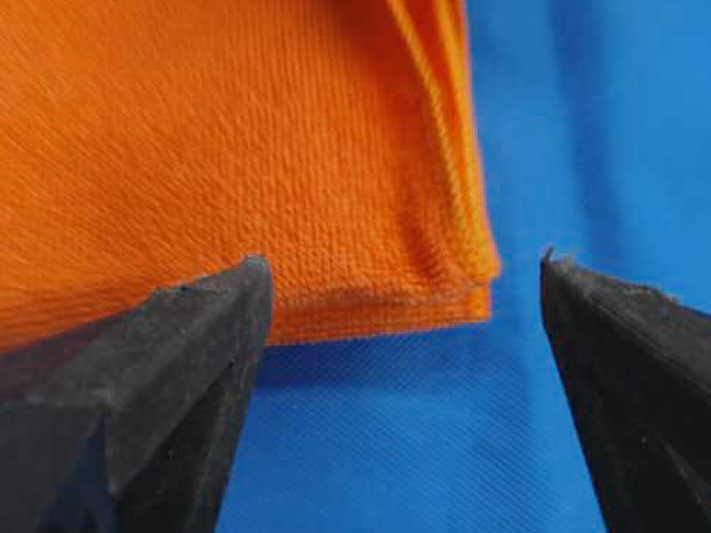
Point to a blue cloth, then give the depth in m.
x=644, y=80, 0.242 m

Where in the image can you see any towel?
x=184, y=109

